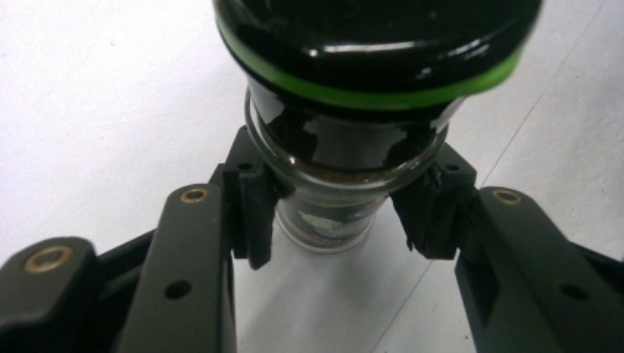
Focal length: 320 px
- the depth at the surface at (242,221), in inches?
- The surface at (242,221) sits about 2.6 in away.
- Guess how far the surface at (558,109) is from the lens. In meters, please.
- 0.159 m.
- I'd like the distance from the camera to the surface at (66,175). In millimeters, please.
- It's roughly 141 mm from the lens.
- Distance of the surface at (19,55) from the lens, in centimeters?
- Its depth is about 16.7 cm.
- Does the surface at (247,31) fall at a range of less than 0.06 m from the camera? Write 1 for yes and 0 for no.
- 1
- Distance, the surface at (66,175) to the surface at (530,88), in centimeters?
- approx 22.7 cm
